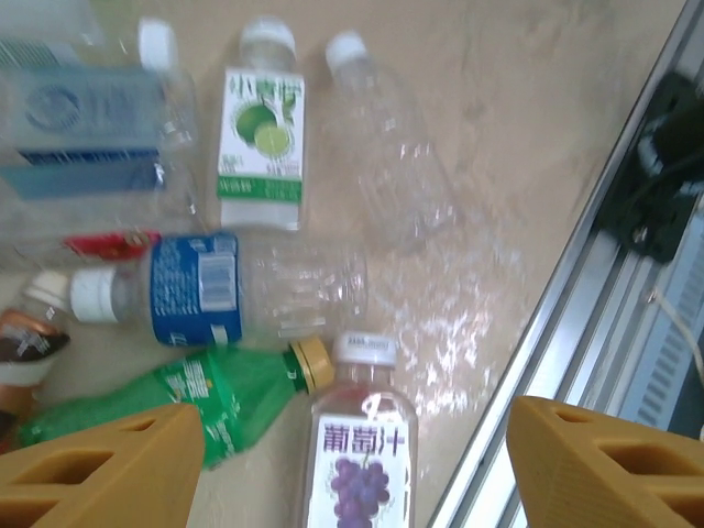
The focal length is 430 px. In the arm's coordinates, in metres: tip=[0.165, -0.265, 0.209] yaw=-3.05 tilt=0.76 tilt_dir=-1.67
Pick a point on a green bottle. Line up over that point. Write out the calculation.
Green bottle: at (210, 402)
Where the gripper would land: (295, 398)
Offset right in the picture ~ -0.046 m
Offset up in the picture ~ -0.001 m
Picture right, in the arm's axes = (cos(yaw), sin(yaw)) = (cos(-3.05), sin(-3.05)) = (-0.996, -0.091)
Picture up, in the arm's axes = (-sin(yaw), cos(yaw)) = (0.091, -0.996)
Move = offset right * picture right + offset up * picture up = -0.046 * (-0.996, -0.091) + (-0.001) * (0.091, -0.996) = (0.046, 0.005) m
Target = tip + move = (0.165, -0.265) + (0.046, 0.005) = (0.211, -0.260) m
Distance to move = sqrt(0.046**2 + 0.005**2) = 0.046 m
Lined up already (within 0.02 m)? 0.046 >= 0.02, so no
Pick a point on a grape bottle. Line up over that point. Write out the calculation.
Grape bottle: at (358, 451)
Where the gripper would land: (295, 398)
Offset right in the picture ~ 0.034 m
Offset up in the picture ~ -0.027 m
Picture right, in the arm's axes = (cos(yaw), sin(yaw)) = (cos(-3.05), sin(-3.05)) = (-0.996, -0.091)
Picture up, in the arm's axes = (-sin(yaw), cos(yaw)) = (0.091, -0.996)
Move = offset right * picture right + offset up * picture up = 0.034 * (-0.996, -0.091) + (-0.027) * (0.091, -0.996) = (-0.036, 0.024) m
Target = tip + move = (0.165, -0.265) + (-0.036, 0.024) = (0.129, -0.241) m
Distance to move = sqrt((-0.036)**2 + 0.024**2) = 0.043 m
Lined up already (within 0.02 m)? 0.043 >= 0.02, so no
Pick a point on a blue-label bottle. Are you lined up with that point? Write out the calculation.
Blue-label bottle: at (210, 288)
Where the gripper would land: (295, 398)
Offset right in the picture ~ -0.051 m
Offset up in the picture ~ 0.057 m
Picture right, in the arm's axes = (cos(yaw), sin(yaw)) = (cos(-3.05), sin(-3.05)) = (-0.996, -0.091)
Picture up, in the arm's axes = (-sin(yaw), cos(yaw)) = (0.091, -0.996)
Move = offset right * picture right + offset up * picture up = -0.051 * (-0.996, -0.091) + 0.057 * (0.091, -0.996) = (0.056, -0.052) m
Target = tip + move = (0.165, -0.265) + (0.056, -0.052) = (0.221, -0.317) m
Distance to move = sqrt(0.056**2 + (-0.052)**2) = 0.076 m
Lined up (within 0.02 m)? 0.076 >= 0.02, so no
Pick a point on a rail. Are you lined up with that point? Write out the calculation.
Rail: at (594, 286)
Where the gripper would land: (295, 398)
Offset right in the picture ~ 0.235 m
Offset up in the picture ~ 0.087 m
Picture right, in the arm's axes = (cos(yaw), sin(yaw)) = (cos(-3.05), sin(-3.05)) = (-0.996, -0.091)
Picture up, in the arm's axes = (-sin(yaw), cos(yaw)) = (0.091, -0.996)
Move = offset right * picture right + offset up * picture up = 0.235 * (-0.996, -0.091) + 0.087 * (0.091, -0.996) = (-0.226, -0.108) m
Target = tip + move = (0.165, -0.265) + (-0.226, -0.108) = (-0.061, -0.373) m
Distance to move = sqrt((-0.226)**2 + (-0.108)**2) = 0.250 m
Lined up (within 0.02 m)? 0.250 >= 0.02, so no
